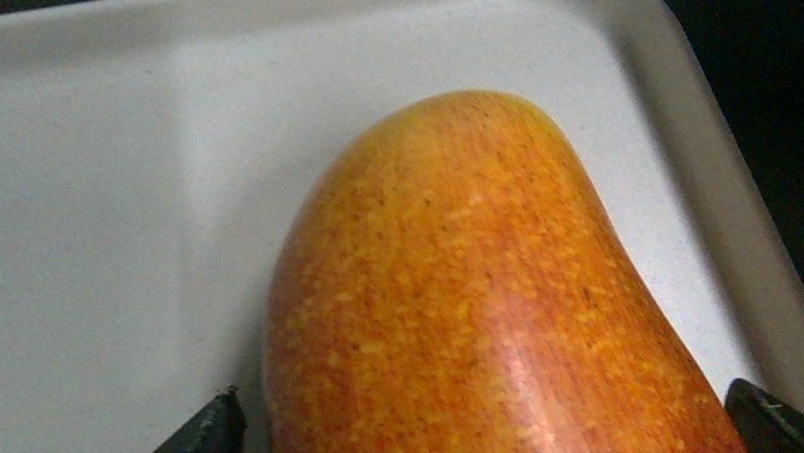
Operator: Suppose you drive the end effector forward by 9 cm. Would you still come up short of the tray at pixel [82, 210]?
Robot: no
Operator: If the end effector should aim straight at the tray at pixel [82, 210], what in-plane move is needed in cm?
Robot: 7.9 cm to the left and 2.1 cm up
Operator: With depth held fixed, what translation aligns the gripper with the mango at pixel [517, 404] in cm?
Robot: 0.1 cm to the right and 2.7 cm up
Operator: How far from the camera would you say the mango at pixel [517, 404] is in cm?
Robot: approx. 6.3 cm
